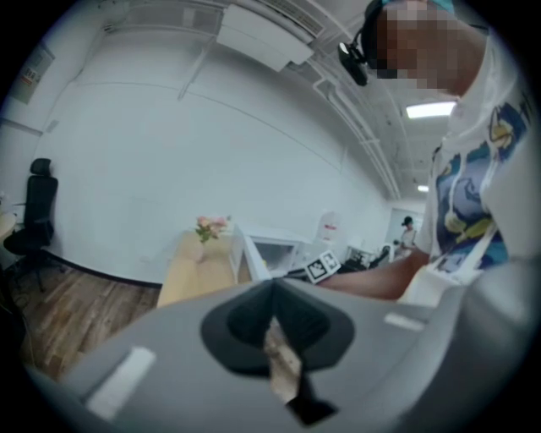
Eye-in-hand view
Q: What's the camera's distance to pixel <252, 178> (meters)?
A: about 1.37 m
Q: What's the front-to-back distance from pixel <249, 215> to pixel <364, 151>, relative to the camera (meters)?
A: about 1.29 m
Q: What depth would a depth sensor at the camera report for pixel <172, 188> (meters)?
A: about 0.99 m
